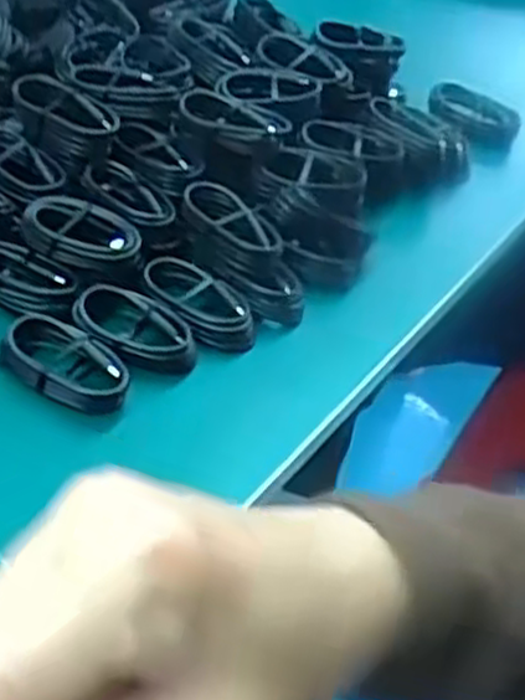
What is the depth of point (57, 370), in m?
0.474
